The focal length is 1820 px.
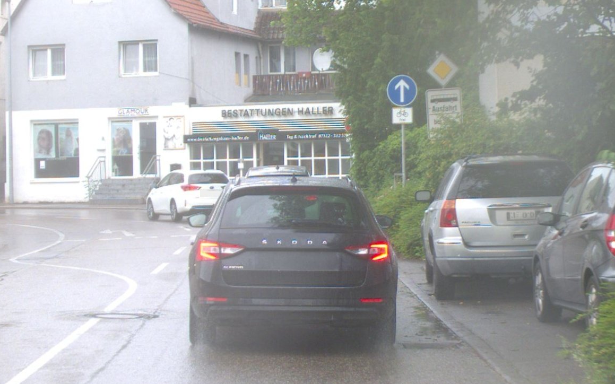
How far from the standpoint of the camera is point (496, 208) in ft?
68.0

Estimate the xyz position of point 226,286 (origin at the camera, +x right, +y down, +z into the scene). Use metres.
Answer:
(-0.64, 0.75, 14.43)

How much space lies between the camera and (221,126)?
68959mm

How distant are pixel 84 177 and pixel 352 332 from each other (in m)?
56.9

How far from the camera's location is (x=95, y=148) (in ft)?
231

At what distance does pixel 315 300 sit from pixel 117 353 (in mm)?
1850

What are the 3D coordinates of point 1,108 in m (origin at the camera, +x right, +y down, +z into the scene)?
(-12.68, -3.42, 75.36)

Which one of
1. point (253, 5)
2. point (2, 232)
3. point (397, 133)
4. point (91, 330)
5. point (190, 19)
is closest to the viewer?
point (91, 330)

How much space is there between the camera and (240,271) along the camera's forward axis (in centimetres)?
1435

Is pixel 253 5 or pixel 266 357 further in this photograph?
pixel 253 5

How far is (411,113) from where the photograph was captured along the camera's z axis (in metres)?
35.3

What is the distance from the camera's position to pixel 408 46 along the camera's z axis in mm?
43033

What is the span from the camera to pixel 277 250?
565 inches

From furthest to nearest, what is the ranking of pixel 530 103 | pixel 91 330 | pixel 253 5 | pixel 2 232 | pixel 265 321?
1. pixel 253 5
2. pixel 2 232
3. pixel 530 103
4. pixel 91 330
5. pixel 265 321

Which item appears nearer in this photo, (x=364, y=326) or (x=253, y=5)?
(x=364, y=326)

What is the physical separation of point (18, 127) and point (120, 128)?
28.6 feet

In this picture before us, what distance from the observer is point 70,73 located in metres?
71.0

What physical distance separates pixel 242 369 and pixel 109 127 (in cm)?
5684

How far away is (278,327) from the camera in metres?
14.5

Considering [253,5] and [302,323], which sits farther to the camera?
[253,5]

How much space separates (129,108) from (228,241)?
5590 cm

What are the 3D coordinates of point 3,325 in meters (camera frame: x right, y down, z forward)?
(-3.01, 1.31, 17.98)

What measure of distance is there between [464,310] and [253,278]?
5786mm
